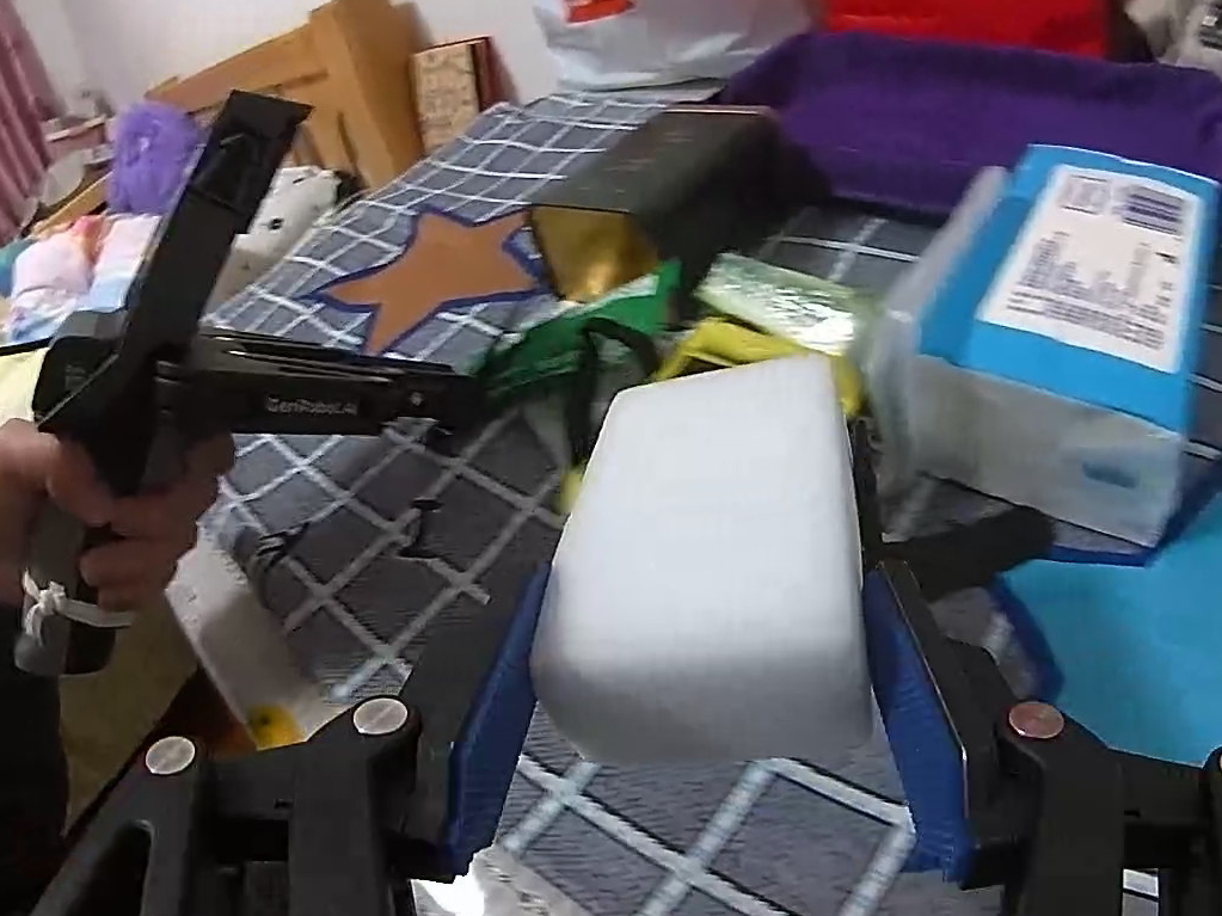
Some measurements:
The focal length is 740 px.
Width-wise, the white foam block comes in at 5.0 cm.
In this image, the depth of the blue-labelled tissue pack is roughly 19.6 cm.
